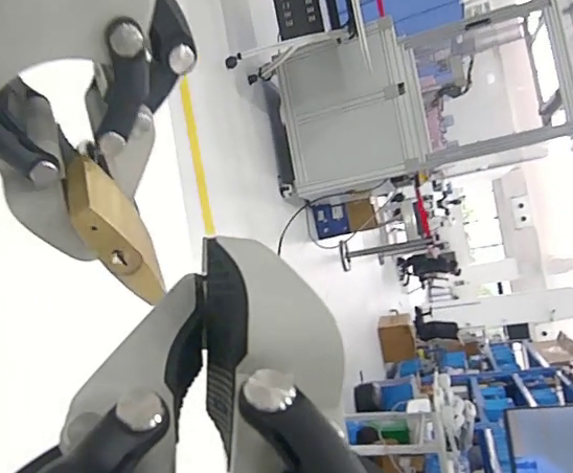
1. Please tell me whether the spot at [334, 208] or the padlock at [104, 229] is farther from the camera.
spot at [334, 208]
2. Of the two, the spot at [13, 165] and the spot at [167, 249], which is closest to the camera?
spot at [13, 165]
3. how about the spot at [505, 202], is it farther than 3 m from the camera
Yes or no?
Yes
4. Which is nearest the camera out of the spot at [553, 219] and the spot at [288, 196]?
spot at [288, 196]
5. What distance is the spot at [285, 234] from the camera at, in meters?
3.14
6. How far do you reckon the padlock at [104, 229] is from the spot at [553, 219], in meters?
6.63
